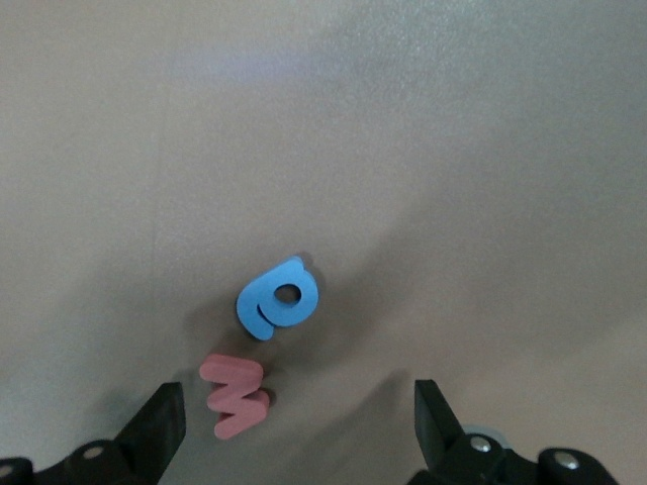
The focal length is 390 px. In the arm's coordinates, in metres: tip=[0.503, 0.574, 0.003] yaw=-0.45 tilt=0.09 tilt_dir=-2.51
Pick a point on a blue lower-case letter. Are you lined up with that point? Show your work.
Blue lower-case letter: at (278, 299)
Where the gripper would land: (300, 382)
Offset right in the picture ~ -0.008 m
Offset up in the picture ~ 0.039 m
Picture right, in the arm's axes = (cos(yaw), sin(yaw)) = (cos(-0.45), sin(-0.45)) = (0.900, -0.435)
Picture up, in the arm's axes = (-sin(yaw), cos(yaw)) = (0.435, 0.900)
Move = offset right * picture right + offset up * picture up = -0.008 * (0.900, -0.435) + 0.039 * (0.435, 0.900) = (0.010, 0.039) m
Goal = tip + move = (0.503, 0.574) + (0.010, 0.039) = (0.513, 0.613) m
Distance to move = sqrt(0.010**2 + 0.039**2) = 0.040 m
Lined up (within 0.02 m)? 0.040 >= 0.02, so no
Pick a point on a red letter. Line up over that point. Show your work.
Red letter: at (236, 393)
Where the gripper would land: (300, 382)
Offset right in the picture ~ -0.025 m
Offset up in the picture ~ 0.000 m
Picture right, in the arm's axes = (cos(yaw), sin(yaw)) = (cos(-0.45), sin(-0.45)) = (0.900, -0.435)
Picture up, in the arm's axes = (-sin(yaw), cos(yaw)) = (0.435, 0.900)
Move = offset right * picture right + offset up * picture up = -0.025 * (0.900, -0.435) + 0.000 * (0.435, 0.900) = (-0.023, 0.011) m
Goal = tip + move = (0.503, 0.574) + (-0.023, 0.011) = (0.480, 0.585) m
Distance to move = sqrt((-0.023)**2 + 0.011**2) = 0.025 m
Lined up to begin with (within 0.02 m)? 0.025 >= 0.02, so no
